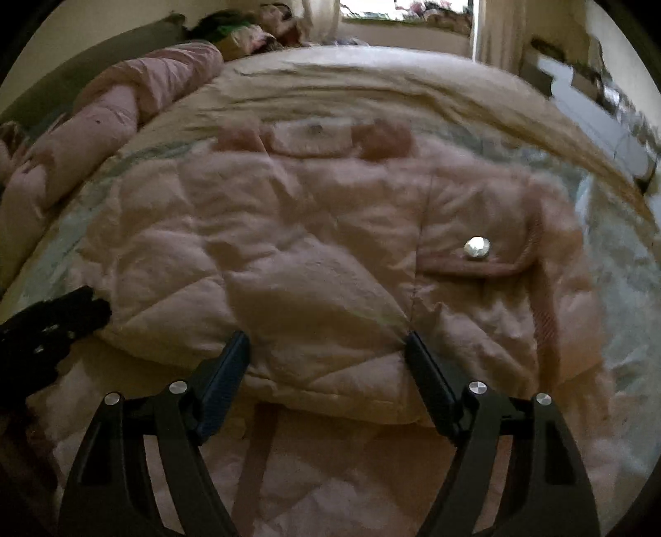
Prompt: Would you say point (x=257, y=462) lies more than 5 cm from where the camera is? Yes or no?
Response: yes

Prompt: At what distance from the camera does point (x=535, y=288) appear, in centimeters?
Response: 8.7 cm

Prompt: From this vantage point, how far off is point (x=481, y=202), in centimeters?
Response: 12.2 cm

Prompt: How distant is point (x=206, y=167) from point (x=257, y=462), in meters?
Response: 0.203 m

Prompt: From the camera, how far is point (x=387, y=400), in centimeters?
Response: 9.6 cm

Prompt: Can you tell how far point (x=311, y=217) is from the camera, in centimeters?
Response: 13.0 cm

